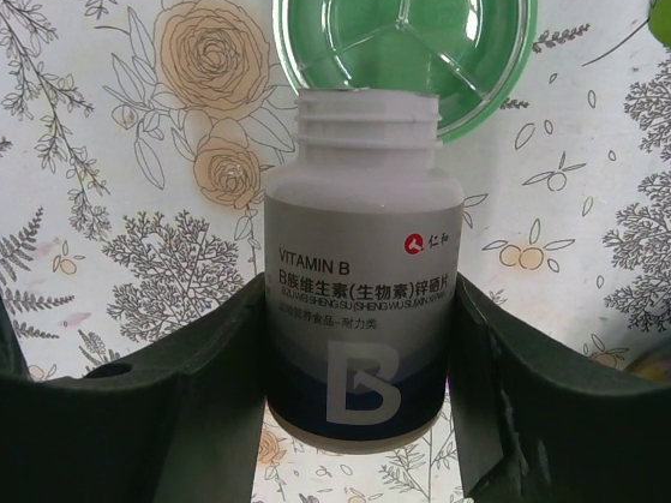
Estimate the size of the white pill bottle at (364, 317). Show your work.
Actual size ≈ 8.4 cm
Opposite edges: (364, 89), (364, 451)
Apparent size = 451 - 89 = 362 px
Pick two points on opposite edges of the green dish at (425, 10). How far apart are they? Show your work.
Actual size ≈ 7.6 cm
Opposite edges: (275, 33), (533, 33)
Apparent size = 533 - 275 = 258 px
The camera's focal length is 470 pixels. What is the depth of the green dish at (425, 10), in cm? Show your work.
Depth = focal length * actual size / apparent size = 470 * 7.6 / 258 = 13.8 cm
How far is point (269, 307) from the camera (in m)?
0.117
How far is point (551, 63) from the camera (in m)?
0.148
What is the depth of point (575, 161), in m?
0.160
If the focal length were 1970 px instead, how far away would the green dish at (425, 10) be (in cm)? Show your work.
Depth = focal length * actual size / apparent size = 1970 * 7.6 / 258 = 58.0 cm
